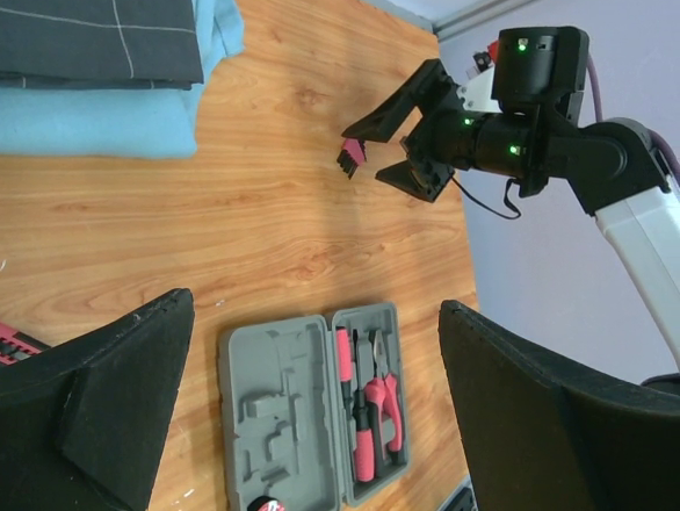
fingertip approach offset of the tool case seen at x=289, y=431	5.5 centimeters.
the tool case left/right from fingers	Left: 2.5 centimeters.
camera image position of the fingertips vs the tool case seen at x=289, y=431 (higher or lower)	Higher.
